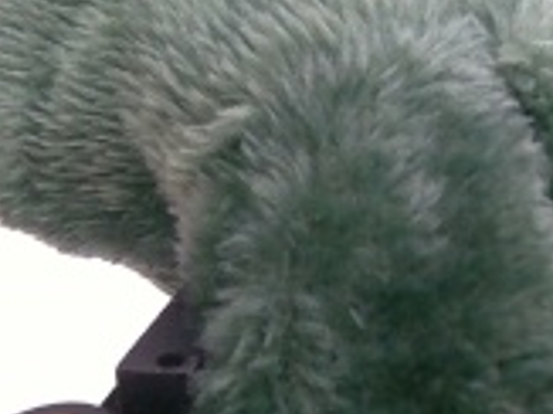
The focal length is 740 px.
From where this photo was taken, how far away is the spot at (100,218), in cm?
9.6 cm.
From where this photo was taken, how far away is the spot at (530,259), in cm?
6.0 cm.
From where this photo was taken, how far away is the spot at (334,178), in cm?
6.8 cm.
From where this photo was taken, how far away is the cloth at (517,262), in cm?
6.1 cm.
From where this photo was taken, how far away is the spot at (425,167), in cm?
6.6 cm.
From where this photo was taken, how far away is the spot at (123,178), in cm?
9.2 cm.
